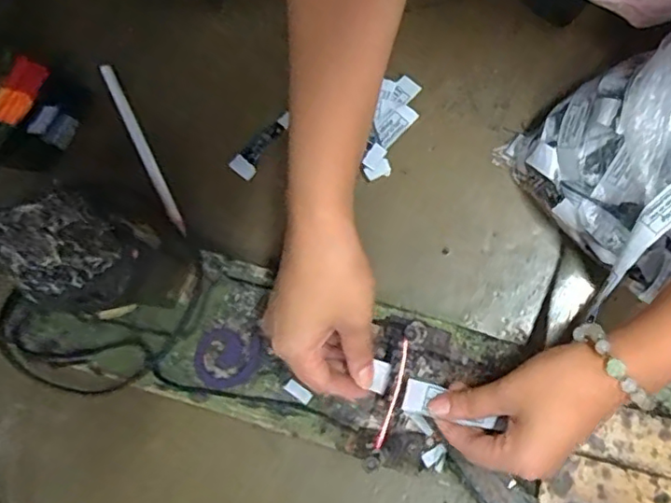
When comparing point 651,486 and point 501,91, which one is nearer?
point 651,486

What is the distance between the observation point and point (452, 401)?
1.229ft

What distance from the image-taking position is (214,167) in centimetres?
50.9

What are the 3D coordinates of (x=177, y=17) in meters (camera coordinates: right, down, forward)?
(-0.136, -0.211, 0.550)

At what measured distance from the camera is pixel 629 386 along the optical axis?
0.297 metres

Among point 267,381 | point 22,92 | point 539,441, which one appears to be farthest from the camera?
point 22,92

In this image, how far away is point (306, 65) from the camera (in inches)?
13.60

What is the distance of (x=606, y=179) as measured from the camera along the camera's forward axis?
376 millimetres

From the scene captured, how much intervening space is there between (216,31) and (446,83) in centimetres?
21.0

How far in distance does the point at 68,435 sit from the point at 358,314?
0.265 metres

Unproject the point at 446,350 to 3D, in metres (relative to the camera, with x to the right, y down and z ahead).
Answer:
(0.084, 0.074, 0.433)

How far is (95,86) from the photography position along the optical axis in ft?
1.769

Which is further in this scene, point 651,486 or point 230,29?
point 230,29

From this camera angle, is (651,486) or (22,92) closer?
(651,486)

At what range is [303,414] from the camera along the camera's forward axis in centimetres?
44.5

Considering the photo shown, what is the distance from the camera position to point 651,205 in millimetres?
324

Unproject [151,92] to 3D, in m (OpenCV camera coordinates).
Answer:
(-0.151, -0.137, 0.532)

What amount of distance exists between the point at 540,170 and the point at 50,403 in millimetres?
409

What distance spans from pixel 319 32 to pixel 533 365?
23.3 centimetres

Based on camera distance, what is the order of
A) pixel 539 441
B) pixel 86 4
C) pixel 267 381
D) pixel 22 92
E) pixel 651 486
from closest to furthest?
pixel 539 441, pixel 651 486, pixel 267 381, pixel 22 92, pixel 86 4

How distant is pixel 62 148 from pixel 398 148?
0.272 metres

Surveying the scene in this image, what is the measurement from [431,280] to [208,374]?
17.9 cm

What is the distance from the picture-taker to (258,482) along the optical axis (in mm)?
458
